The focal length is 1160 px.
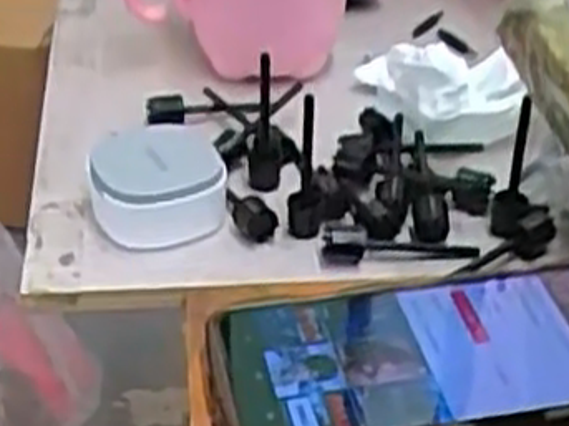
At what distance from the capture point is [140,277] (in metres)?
0.454

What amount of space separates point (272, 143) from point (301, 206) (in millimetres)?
54

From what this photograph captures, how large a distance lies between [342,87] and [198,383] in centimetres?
21.7

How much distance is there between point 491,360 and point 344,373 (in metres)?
0.052

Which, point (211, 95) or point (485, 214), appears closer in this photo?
point (485, 214)

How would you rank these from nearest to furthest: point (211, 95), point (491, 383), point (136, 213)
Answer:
1. point (491, 383)
2. point (136, 213)
3. point (211, 95)

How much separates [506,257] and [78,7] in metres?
0.305

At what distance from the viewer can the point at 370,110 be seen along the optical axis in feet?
1.756

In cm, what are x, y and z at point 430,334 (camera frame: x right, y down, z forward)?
(5.1, 4.3, 40.9)

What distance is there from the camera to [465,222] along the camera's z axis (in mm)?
492

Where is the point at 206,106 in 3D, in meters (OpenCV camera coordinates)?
(-0.037, -0.051, 0.556)

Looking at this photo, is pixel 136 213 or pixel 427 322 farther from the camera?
pixel 136 213

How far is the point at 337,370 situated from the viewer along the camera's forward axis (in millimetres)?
392

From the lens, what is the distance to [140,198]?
464 mm

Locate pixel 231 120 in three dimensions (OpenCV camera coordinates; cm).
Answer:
(-2.5, -4.3, 53.9)

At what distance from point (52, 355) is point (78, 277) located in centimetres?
65.6

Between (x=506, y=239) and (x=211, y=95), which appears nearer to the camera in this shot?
(x=506, y=239)

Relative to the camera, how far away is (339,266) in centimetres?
45.9

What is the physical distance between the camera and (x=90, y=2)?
2.075 feet

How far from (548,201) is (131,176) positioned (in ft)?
0.586

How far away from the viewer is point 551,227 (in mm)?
474

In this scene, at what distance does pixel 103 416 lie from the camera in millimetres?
1339

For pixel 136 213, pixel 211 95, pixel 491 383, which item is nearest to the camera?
pixel 491 383
